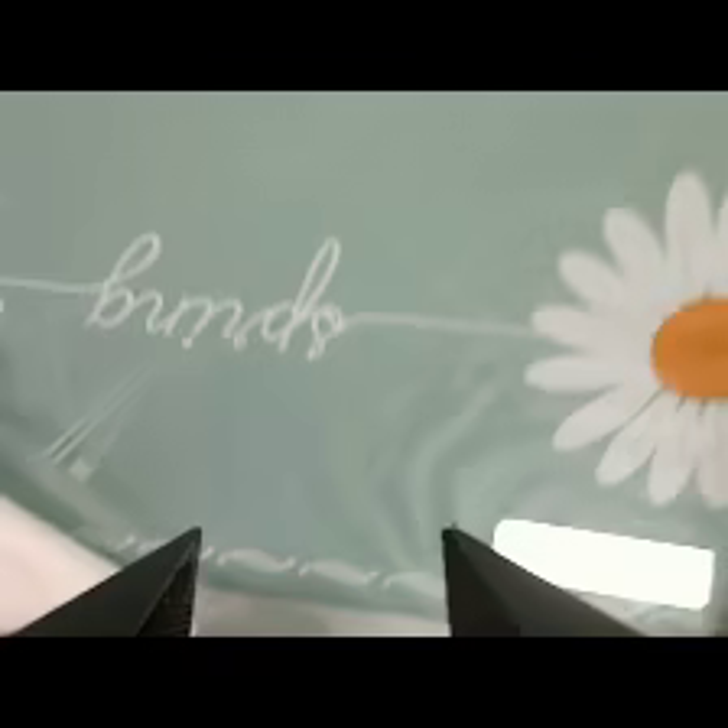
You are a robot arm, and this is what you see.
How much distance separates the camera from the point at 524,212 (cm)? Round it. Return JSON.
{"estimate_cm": 24}
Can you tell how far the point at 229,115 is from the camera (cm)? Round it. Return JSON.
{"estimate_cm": 25}
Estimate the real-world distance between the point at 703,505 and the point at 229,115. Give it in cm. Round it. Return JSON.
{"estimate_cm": 22}
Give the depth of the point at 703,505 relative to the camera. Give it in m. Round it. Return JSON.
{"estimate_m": 0.27}
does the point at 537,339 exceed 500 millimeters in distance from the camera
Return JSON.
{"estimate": false}
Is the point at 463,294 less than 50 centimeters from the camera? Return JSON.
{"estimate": true}
